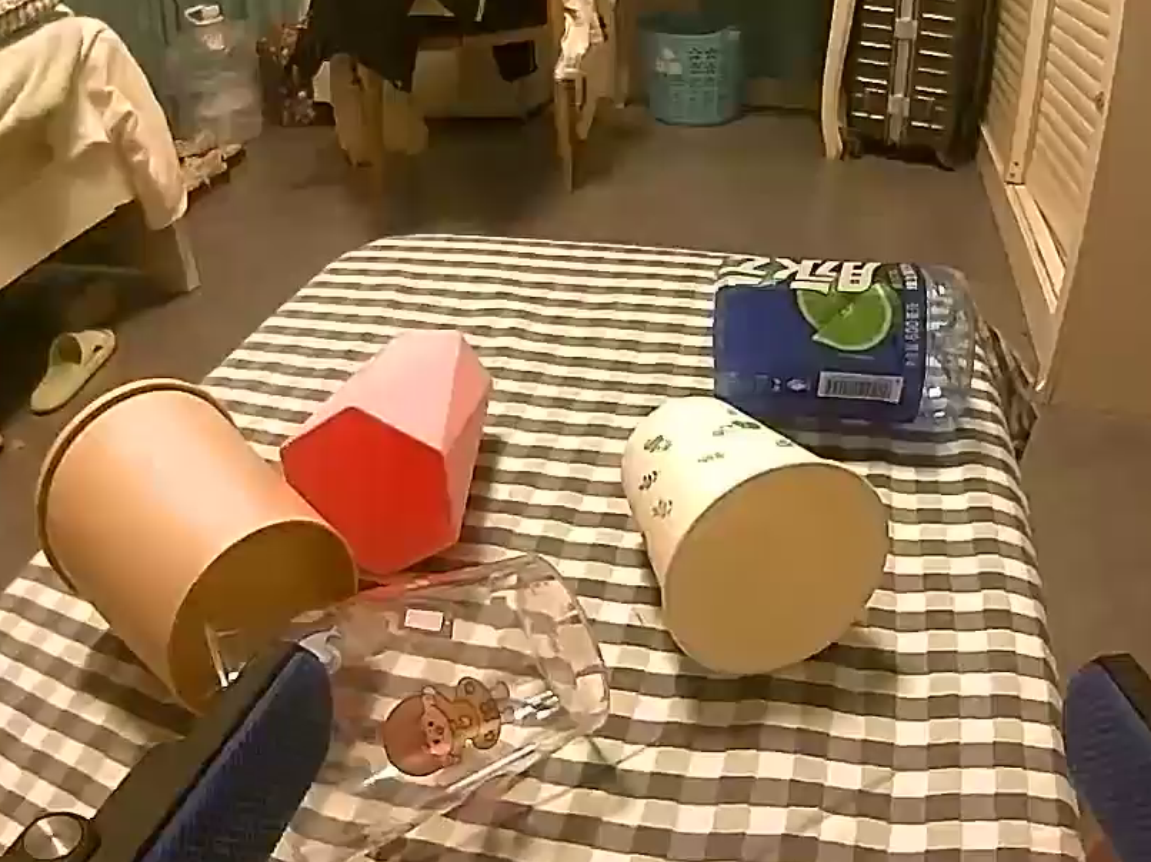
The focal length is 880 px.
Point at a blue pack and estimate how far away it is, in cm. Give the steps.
Position in the image: (816, 338)
Edges: (715, 335), (971, 352)
Size in pixels = √((971 − 715)² + (352 − 335)²) = 257 px
Real size ≈ 10.9 cm
Distance = focal length × real size ÷ size in pixels = 880 × 10.9 ÷ 257 = 37.3 cm
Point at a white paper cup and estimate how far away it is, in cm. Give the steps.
Position in the image: (768, 545)
Edges: (649, 557), (873, 489)
Size in pixels = √((873 − 649)² + (557 − 489)²) = 234 px
Real size ≈ 6.7 cm
Distance = focal length × real size ÷ size in pixels = 880 × 6.7 ÷ 234 = 25.2 cm
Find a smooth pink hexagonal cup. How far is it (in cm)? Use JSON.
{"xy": [387, 448], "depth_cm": 27.6}
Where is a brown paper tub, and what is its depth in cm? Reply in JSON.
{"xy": [157, 513], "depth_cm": 21.5}
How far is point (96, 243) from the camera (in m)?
1.570
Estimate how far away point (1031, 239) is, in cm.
161.2
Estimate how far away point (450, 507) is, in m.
0.287
